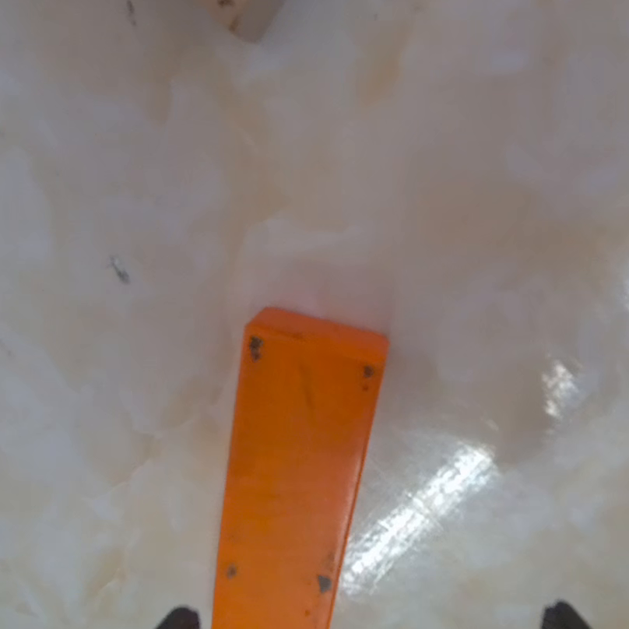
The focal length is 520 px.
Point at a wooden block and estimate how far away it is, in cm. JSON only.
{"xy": [313, 365], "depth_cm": 10.4}
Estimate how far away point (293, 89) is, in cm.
10.3
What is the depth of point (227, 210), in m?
0.112
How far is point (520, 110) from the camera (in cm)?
10.0
